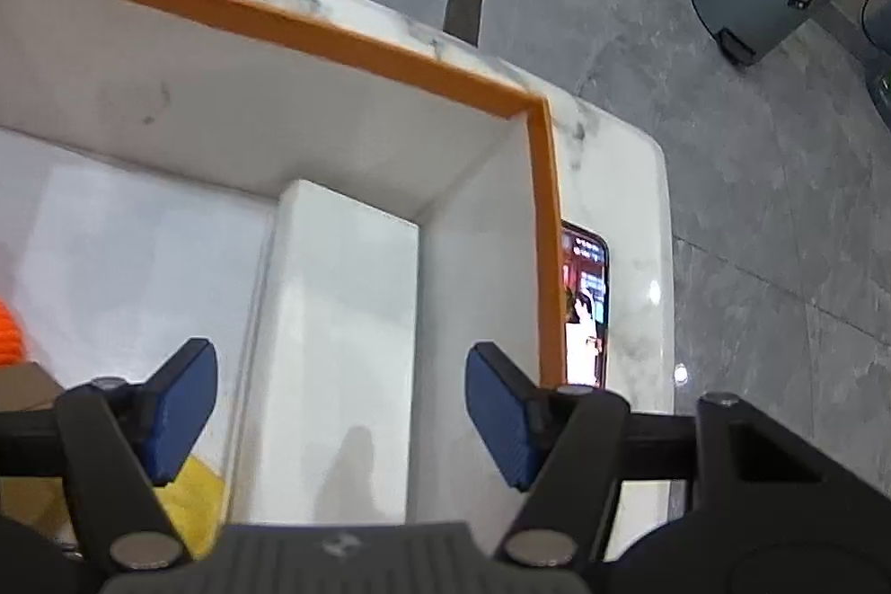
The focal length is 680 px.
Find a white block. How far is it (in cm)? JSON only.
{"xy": [339, 337], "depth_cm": 25.1}
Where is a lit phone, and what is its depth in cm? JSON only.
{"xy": [586, 301], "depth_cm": 32.9}
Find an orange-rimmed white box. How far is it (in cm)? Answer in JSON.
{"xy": [232, 13], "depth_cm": 20.0}
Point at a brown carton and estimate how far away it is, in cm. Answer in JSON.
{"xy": [16, 386], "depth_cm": 19.0}
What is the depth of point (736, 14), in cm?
127.5
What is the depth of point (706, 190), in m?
1.078
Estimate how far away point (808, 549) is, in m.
0.049
